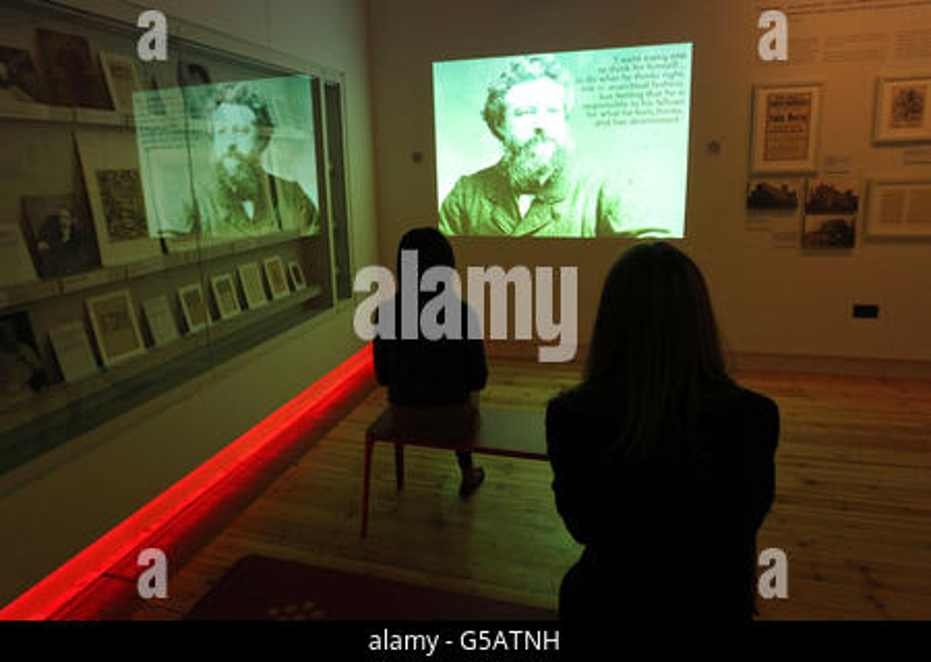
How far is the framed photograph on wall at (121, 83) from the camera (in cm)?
251.4
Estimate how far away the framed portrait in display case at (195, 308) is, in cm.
304.7
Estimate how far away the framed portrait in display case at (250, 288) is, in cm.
360.2
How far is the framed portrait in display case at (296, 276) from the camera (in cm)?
409.0
